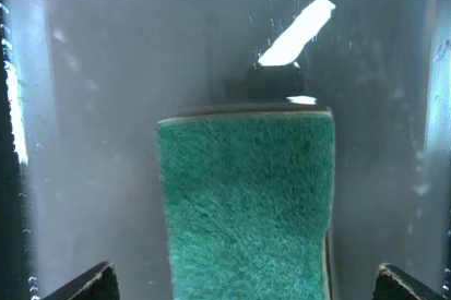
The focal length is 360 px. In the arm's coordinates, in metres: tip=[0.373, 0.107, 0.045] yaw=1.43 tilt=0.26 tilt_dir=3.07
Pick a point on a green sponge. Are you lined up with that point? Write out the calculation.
Green sponge: pixel (246, 160)
Going straight down, the gripper lands at: (245, 252)
Error right in the image: about 0.000 m
Error up in the image: about 0.029 m
Image right, in the arm's axes = (cos(yaw), sin(yaw)) = (cos(1.43), sin(1.43)) = (0.140, 0.990)
Image up, in the arm's axes = (-sin(yaw), cos(yaw)) = (-0.990, 0.140)
Move = error right * image right + error up * image up = 0.000 * (0.140, 0.990) + 0.029 * (-0.990, 0.140) = (-0.029, 0.004) m
New position = tip + move = (0.373, 0.107) + (-0.029, 0.004) = (0.344, 0.111) m
Distance to move = sqrt((-0.029)^2 + 0.004^2) = 0.029 m
Lined up (within 0.02 m)? 0.029 >= 0.02, so no
